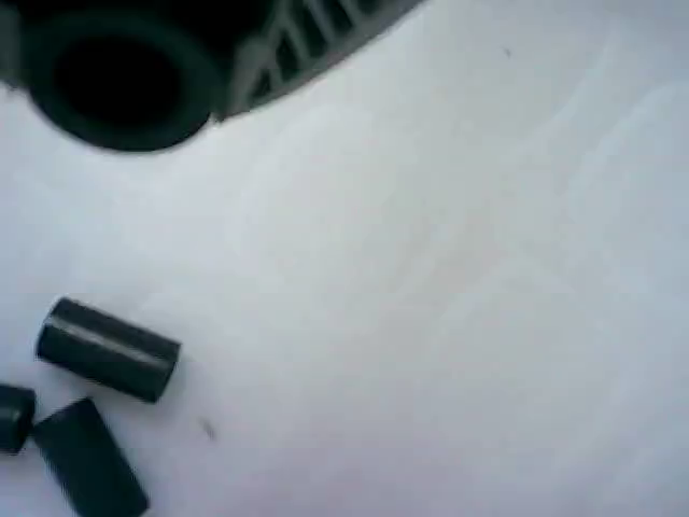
The estimated depth of the surface at (603, 157) from the camera is 33.4cm.
The estimated depth of the surface at (628, 163) from the camera is 33.5cm.
The estimated depth of the surface at (557, 248) from the camera is 32.5cm.
